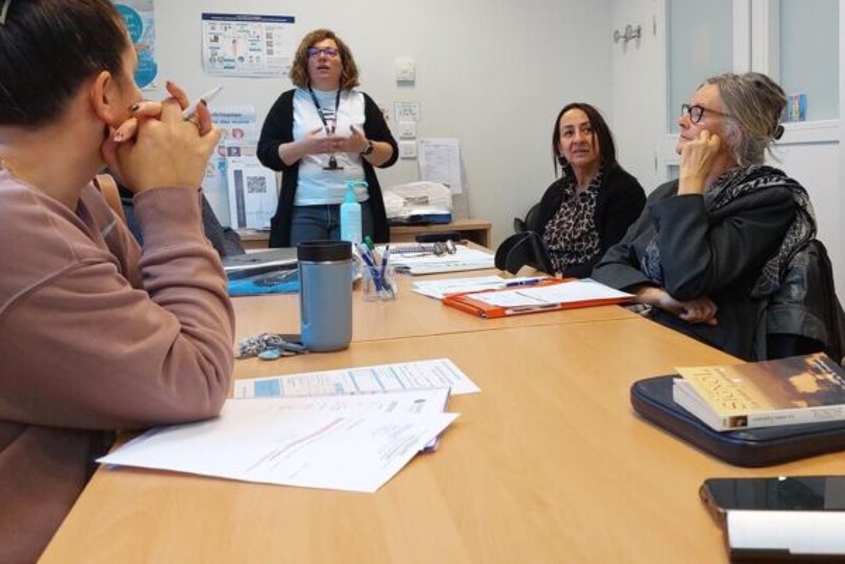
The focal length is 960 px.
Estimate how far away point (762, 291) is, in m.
1.503
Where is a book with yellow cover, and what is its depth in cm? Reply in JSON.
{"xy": [772, 394], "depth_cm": 83.0}
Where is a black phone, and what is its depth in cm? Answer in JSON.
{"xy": [793, 494], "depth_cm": 67.4}
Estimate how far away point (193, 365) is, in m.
0.833
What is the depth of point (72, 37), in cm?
86.1
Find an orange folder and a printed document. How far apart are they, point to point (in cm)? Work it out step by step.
Orange folder: pixel (507, 312), depth ≈ 133.9 cm
Printed document: pixel (296, 440), depth ≈ 81.3 cm
Gap across the image ≈ 16.8 cm
Depth gap = 133.9 − 81.3 = 52.6 cm
Total distance = √(gap across the image² + depth gap²) = √(16.8² + 52.6²) = 55.2 cm
